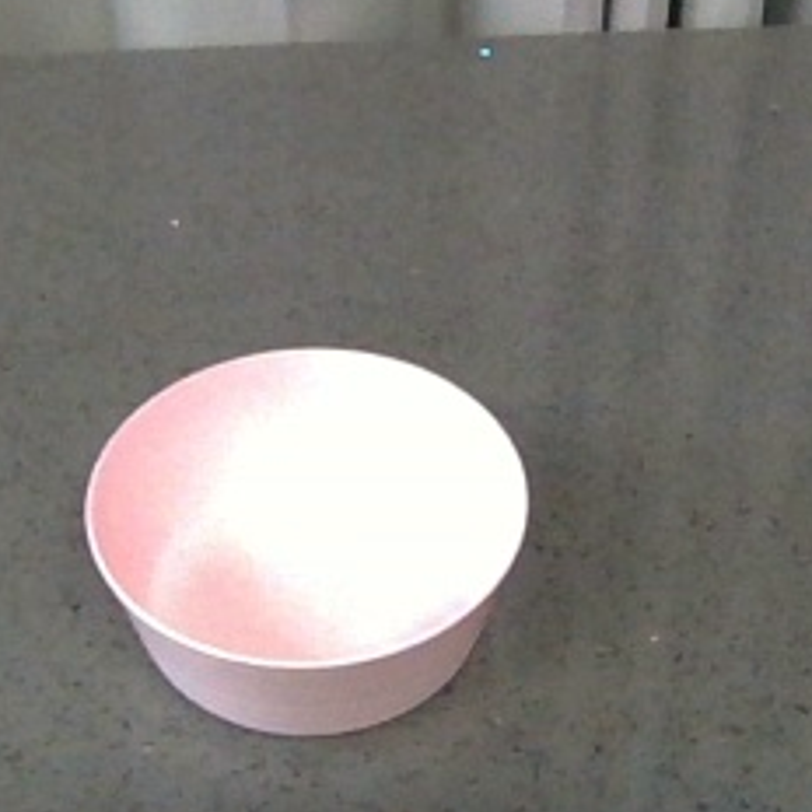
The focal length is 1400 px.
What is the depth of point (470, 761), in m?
0.36
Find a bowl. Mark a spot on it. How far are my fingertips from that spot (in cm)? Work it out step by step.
Where the fingertips would meet: at (467, 567), depth ~ 10.0 cm
Bowl: at (306, 540), depth ~ 42.7 cm
Ahead = object depth - fingertip depth = 42.7 - 10.0 = 32.7 cm
Right of the fingertips ~ -2.4 cm
Down from the fingertips ~ 6.5 cm
Distance = sqrt(ahead**2 + right**2 + down**2) = sqrt(32.7**2 + (-2.4)**2 + 6.5**2) = 33.4 cm
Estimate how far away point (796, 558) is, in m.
0.42
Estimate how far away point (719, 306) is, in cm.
53.1
